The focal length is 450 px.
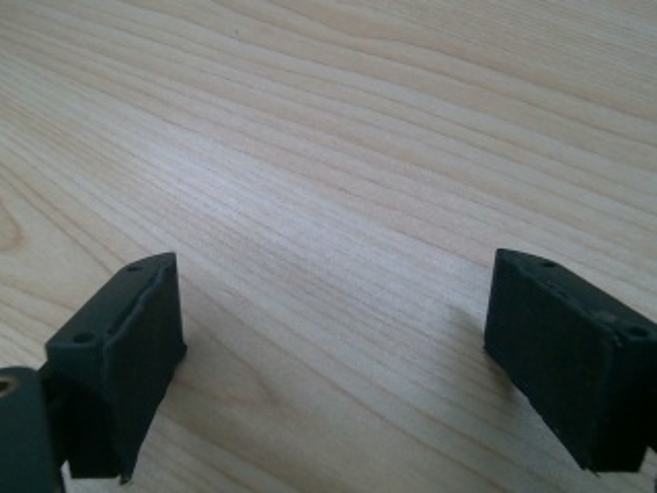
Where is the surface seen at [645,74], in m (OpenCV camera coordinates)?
(0.107, -0.058, 0.158)

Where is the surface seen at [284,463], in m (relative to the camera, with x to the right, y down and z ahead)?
(-0.009, 0.044, 0.091)

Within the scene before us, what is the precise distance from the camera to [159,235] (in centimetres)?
11.6

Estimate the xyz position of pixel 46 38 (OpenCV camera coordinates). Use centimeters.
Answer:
(-10.2, -7.6, 15.4)

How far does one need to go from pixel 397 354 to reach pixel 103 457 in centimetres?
6.4

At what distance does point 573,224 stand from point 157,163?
0.12 m

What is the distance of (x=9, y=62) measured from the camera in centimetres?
14.6

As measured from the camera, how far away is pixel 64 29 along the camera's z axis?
0.513 feet

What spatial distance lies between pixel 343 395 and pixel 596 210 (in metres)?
0.09

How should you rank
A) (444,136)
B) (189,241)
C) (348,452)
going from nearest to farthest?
(348,452) < (189,241) < (444,136)

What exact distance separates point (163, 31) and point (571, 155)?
144 millimetres

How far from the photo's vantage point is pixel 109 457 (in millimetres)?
61

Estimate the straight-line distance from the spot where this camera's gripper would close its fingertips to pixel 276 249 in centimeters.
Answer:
1.6

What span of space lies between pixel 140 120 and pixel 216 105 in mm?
24

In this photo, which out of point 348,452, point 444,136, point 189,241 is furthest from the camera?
point 444,136

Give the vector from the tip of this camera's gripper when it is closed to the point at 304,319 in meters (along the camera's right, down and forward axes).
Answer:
(-0.007, 0.011, -0.006)

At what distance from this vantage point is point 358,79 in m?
0.15

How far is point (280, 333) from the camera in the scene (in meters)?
0.10

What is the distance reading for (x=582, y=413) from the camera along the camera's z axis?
68 millimetres

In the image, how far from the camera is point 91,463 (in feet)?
0.20

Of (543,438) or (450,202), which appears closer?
(543,438)

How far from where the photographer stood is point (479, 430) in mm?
97

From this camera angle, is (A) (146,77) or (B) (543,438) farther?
(A) (146,77)

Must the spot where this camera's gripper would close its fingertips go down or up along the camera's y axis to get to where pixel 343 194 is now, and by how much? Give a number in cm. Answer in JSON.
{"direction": "up", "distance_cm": 2.1}

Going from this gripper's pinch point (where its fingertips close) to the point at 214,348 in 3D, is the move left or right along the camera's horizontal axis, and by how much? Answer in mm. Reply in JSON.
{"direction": "left", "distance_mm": 27}

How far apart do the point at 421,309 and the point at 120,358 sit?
71 mm
